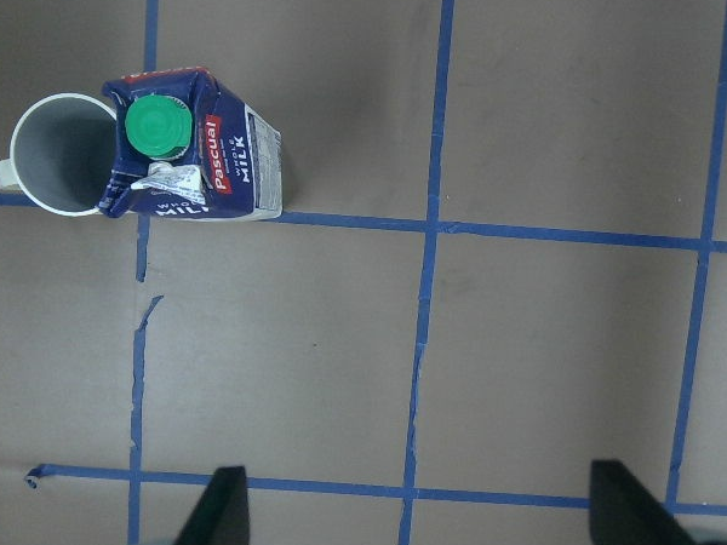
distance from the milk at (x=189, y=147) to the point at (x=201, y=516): 205 millimetres.
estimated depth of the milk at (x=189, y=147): 282 millimetres.
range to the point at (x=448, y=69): 462 millimetres.
